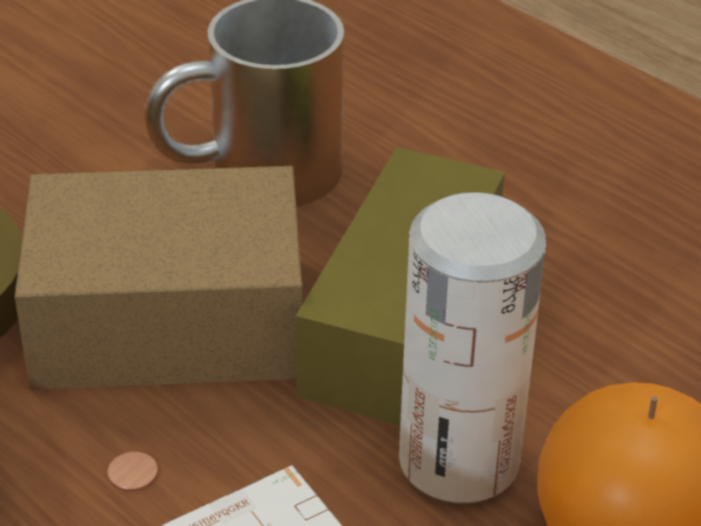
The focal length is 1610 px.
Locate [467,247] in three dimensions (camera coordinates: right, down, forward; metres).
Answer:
(0.045, -0.006, 0.617)

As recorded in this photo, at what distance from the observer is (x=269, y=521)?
1.909 feet

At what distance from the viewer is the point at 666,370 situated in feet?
2.49

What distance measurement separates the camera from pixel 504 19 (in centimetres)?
99.6

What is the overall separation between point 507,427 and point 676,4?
228.3cm

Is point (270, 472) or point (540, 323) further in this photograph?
point (540, 323)

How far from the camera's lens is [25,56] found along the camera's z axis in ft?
3.14

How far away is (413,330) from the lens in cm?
64.6

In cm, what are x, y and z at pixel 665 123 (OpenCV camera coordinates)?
(17.8, -7.9, 91.4)

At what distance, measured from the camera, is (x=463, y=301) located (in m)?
0.62

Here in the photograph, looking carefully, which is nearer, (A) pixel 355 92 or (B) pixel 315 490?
(B) pixel 315 490

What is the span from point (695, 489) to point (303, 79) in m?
0.30

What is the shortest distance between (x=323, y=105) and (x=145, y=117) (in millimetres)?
91

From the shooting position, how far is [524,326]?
63.5cm

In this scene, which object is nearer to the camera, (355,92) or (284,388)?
(284,388)

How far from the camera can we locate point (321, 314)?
712mm
